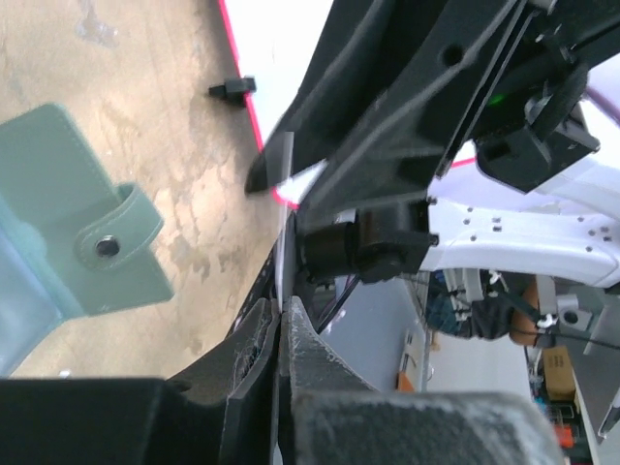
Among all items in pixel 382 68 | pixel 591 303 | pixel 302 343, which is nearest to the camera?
pixel 302 343

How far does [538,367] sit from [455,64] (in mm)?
3182

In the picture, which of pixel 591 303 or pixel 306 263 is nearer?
pixel 306 263

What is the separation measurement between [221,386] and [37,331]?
0.20 metres

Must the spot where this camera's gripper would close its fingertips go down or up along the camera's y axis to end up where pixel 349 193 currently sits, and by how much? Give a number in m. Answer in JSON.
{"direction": "up", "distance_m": 0.041}

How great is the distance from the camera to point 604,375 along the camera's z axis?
0.66 meters

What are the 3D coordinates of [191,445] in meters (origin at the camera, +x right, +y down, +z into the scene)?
(-0.012, 0.021, 0.040)

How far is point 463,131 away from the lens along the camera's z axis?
192mm

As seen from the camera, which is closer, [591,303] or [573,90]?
[573,90]

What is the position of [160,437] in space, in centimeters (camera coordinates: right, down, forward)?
(-1.2, 1.6, 3.2)

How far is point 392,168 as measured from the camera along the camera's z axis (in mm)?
179

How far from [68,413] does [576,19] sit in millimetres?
264

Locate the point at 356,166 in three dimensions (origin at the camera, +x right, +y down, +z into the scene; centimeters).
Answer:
(1.6, -2.4, 14.9)

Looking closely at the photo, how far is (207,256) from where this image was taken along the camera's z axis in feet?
1.16

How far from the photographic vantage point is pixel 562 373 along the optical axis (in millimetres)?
2705

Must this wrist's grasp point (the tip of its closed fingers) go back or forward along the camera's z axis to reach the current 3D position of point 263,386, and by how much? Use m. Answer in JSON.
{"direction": "back", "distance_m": 0.070}

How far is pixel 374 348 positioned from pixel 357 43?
0.56 meters

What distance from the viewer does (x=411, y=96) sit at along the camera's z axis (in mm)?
148

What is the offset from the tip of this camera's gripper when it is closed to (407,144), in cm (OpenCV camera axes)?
(5.0, -6.3, 2.5)

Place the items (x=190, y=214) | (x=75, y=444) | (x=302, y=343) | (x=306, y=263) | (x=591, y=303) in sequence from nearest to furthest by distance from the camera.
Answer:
1. (x=75, y=444)
2. (x=302, y=343)
3. (x=190, y=214)
4. (x=306, y=263)
5. (x=591, y=303)

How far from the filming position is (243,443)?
5.3 cm

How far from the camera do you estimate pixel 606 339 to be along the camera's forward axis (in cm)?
69.0

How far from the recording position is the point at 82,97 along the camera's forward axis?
0.881 feet

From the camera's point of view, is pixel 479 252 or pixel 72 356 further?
pixel 479 252

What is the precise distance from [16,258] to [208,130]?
21.1 cm

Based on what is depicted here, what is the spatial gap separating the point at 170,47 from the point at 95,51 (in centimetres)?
8.3

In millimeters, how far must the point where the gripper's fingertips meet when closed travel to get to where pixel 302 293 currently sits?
323
